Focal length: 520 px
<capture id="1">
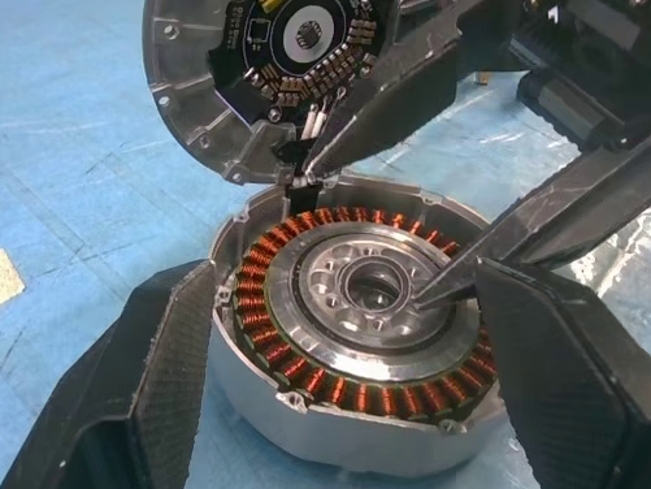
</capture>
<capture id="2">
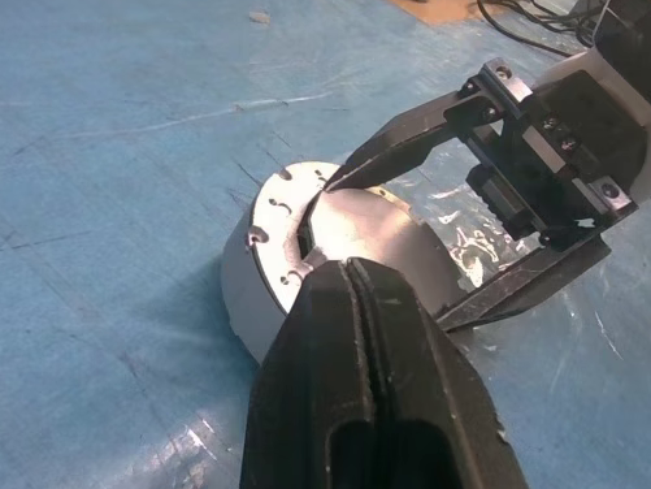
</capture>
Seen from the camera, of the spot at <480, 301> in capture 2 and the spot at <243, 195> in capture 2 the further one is the spot at <243, 195> in capture 2.
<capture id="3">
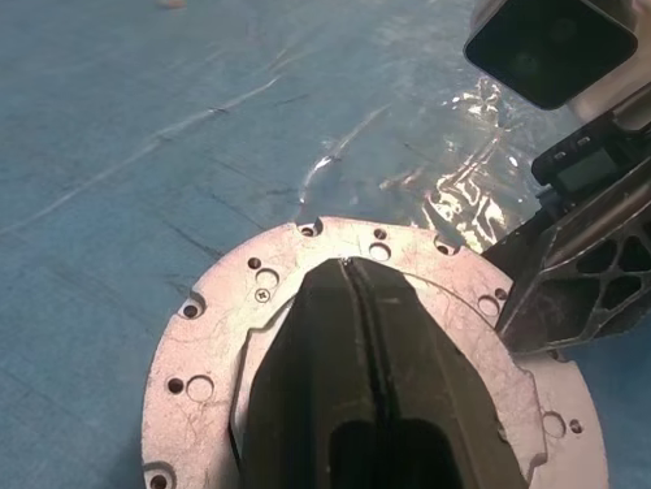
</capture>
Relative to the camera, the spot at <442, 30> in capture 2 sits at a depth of 0.568 meters.
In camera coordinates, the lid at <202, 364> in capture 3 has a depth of 0.102 meters.
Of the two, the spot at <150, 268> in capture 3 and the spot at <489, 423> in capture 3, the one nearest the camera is the spot at <489, 423> in capture 3.
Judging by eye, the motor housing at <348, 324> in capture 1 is 0.131 meters from the camera.
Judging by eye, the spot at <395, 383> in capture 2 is 0.065 meters from the camera.
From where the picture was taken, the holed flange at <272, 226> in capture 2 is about 0.169 meters away.
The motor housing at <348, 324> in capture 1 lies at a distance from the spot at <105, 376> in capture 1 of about 0.077 meters.
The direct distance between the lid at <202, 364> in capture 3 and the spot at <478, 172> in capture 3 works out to 0.181 meters.
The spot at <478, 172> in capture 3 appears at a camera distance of 0.243 meters.
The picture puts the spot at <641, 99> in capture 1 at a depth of 0.118 meters.
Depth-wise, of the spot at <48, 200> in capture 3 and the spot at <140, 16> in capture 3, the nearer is the spot at <48, 200> in capture 3.
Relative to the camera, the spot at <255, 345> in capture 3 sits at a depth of 0.106 meters.
